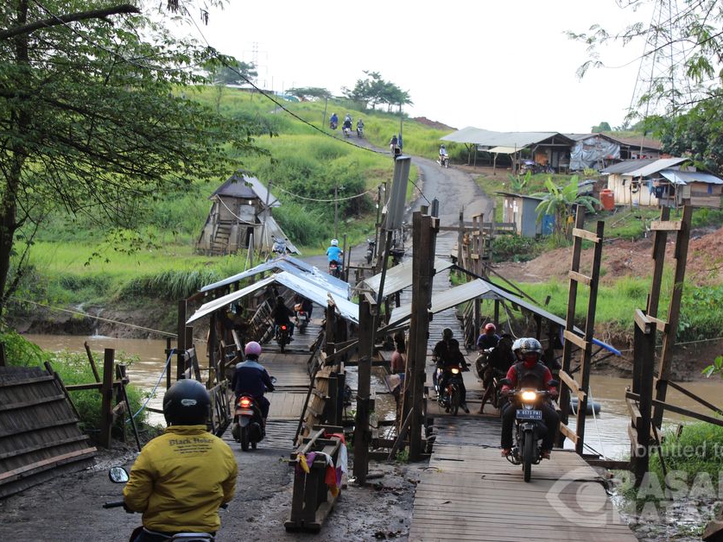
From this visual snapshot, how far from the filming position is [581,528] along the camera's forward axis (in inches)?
239

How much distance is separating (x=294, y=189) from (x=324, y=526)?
133 ft

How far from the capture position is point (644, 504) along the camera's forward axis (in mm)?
8042

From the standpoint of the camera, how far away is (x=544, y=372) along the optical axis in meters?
7.91

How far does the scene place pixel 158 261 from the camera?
31677 mm

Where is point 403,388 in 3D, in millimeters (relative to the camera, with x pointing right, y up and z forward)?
(554, -1543, 10805)

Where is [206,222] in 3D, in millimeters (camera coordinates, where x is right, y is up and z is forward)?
(-6637, 2096, 35581)

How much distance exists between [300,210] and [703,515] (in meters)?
35.5

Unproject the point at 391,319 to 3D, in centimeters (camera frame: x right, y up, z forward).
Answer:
(49, -78, 1325)

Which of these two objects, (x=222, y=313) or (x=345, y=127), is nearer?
(x=222, y=313)

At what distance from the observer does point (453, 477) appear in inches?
300

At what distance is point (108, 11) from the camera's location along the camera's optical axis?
8.14m

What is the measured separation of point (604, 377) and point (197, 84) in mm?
16764

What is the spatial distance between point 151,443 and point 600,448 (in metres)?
11.9

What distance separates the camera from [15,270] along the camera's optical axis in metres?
23.5

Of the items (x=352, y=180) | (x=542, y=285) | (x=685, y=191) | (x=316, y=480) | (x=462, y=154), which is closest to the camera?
(x=316, y=480)

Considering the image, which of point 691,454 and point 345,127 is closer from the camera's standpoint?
point 691,454

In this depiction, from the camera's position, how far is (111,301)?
94.5ft

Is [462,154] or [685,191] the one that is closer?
[685,191]

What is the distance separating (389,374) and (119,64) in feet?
29.9

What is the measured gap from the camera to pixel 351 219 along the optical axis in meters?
44.9

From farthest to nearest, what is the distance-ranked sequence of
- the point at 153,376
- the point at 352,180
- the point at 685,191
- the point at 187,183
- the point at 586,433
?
the point at 352,180 → the point at 685,191 → the point at 153,376 → the point at 586,433 → the point at 187,183

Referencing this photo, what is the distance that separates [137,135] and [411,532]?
5.46m
